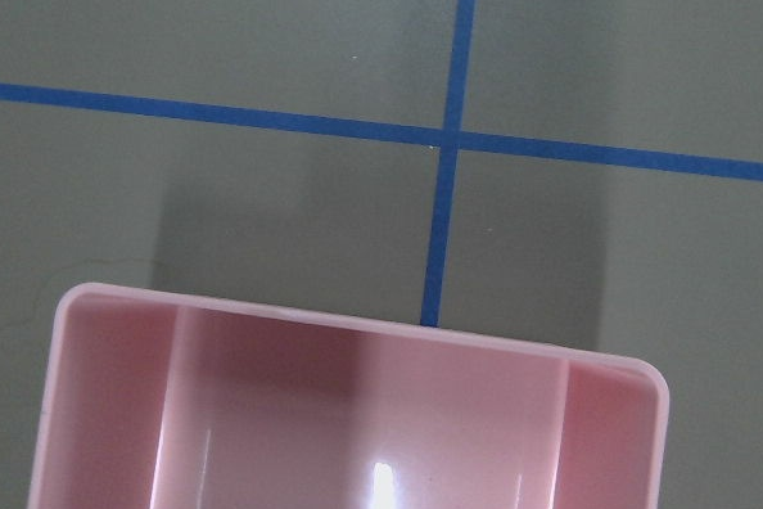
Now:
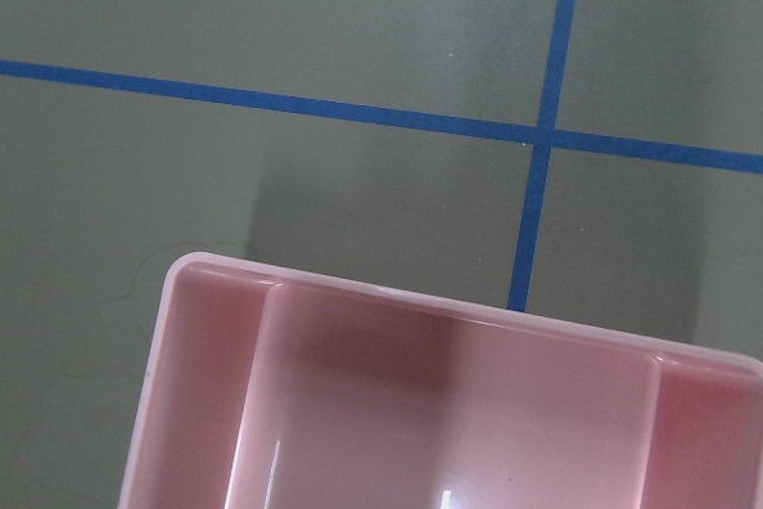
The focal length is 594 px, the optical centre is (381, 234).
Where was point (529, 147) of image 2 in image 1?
[436, 149]
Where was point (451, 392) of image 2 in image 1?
[369, 397]
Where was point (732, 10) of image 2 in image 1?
[625, 9]
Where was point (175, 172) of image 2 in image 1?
[72, 187]
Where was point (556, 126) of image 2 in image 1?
[462, 128]
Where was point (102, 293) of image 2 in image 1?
[0, 318]
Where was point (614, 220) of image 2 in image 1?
[520, 219]
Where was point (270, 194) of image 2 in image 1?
[175, 207]
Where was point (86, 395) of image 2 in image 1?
out of view
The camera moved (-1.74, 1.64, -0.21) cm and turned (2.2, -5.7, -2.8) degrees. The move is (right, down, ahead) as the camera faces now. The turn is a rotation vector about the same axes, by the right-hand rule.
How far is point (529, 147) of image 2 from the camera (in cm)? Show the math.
In image 1: (436, 149)
Lens distortion: small
With the camera's turn undone = (436, 149) rotated by (-2.2, 5.7, 2.8) degrees = (500, 175)
Shift in x = 500 − 529 = -29 px
Pixels from centre = 500 − 381 = 119 px
Depth = (focal length × move right − pixels from centre × move ahead) ÷ shift = (594 × (-1.74) − 119 × (-0.21)) ÷ (-29) = (-1033.56 − (-24.99)) ÷ (-29) = -1008.57 ÷ (-29) = 34.8 cm
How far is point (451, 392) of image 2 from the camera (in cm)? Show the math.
In image 1: (369, 397)
Lens distortion: small
With the camera's turn undone = (369, 397) rotated by (-2.2, 5.7, 2.8) degrees = (420, 423)
Shift in x = 420 − 451 = -31 px
Pixels from centre = 420 − 381 = 39 px
Depth = (focal length × move right − pixels from centre × move ahead) ÷ shift = (594 × (-1.74) − 39 × (-0.21)) ÷ (-31) = (-1033.56 − (-8.19)) ÷ (-31) = -1025.37 ÷ (-31) = 33.1 cm
